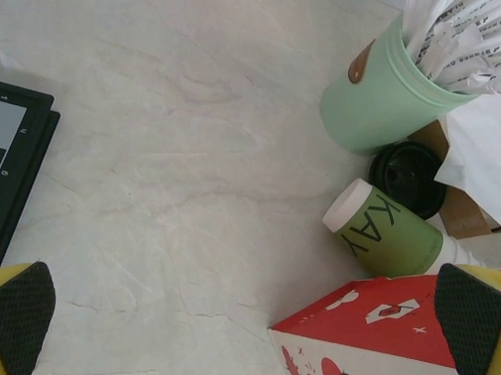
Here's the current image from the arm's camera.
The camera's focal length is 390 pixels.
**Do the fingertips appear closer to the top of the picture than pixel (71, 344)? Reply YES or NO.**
YES

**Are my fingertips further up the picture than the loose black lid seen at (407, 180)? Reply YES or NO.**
NO

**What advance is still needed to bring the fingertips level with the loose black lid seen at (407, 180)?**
0.317 metres

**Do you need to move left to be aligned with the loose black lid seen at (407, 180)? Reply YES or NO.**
NO

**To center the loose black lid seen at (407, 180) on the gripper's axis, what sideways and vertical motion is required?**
0.193 metres right and 0.170 metres down

